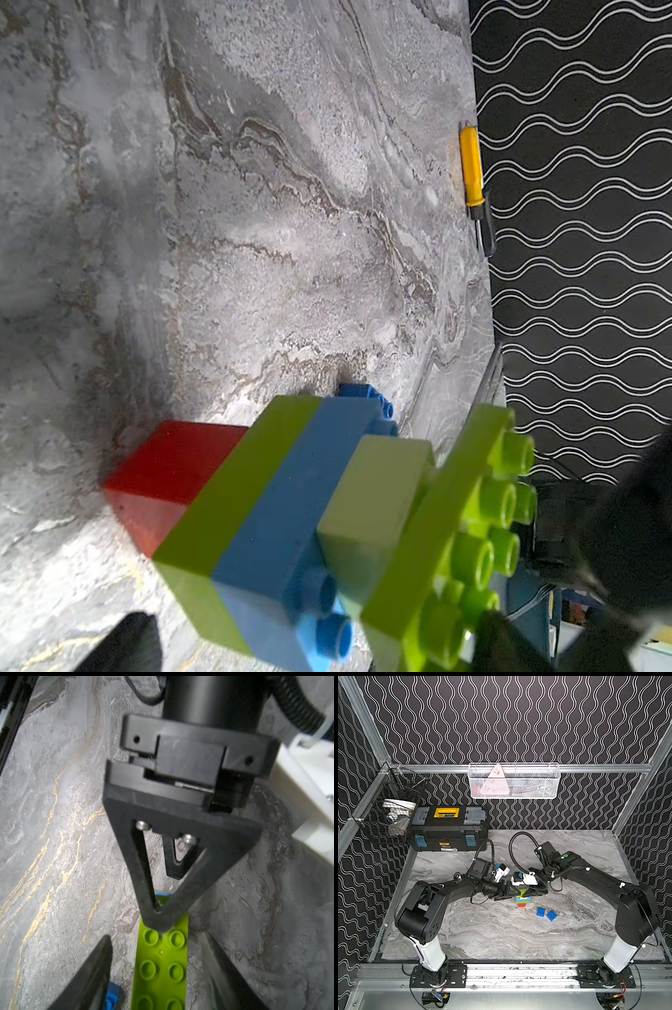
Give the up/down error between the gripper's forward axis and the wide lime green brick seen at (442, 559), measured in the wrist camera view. 23 mm up
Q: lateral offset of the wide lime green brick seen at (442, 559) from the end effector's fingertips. 23 mm to the right
